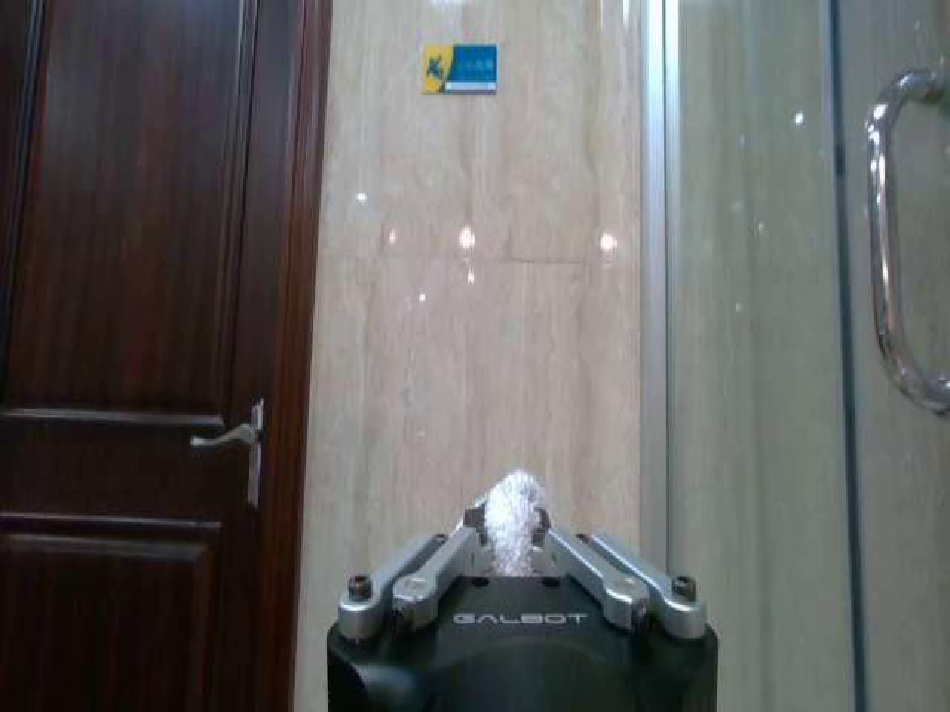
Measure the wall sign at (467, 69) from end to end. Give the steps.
Physical span: about 12.0 cm
Edges: (423, 69), (496, 69)
Span in the image = 496 - 423 = 73 px
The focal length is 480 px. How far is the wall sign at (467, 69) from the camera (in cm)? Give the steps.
Distance from the camera = focal length * physical span / span in the image = 480 * 12.0 / 73 = 78.9 cm
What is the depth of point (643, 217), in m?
0.753
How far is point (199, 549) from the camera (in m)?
0.831
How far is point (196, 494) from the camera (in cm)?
83.9
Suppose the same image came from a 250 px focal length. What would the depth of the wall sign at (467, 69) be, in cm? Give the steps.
Distance from the camera = focal length * physical span / span in the image = 250 * 12.0 / 73 = 41.1 cm
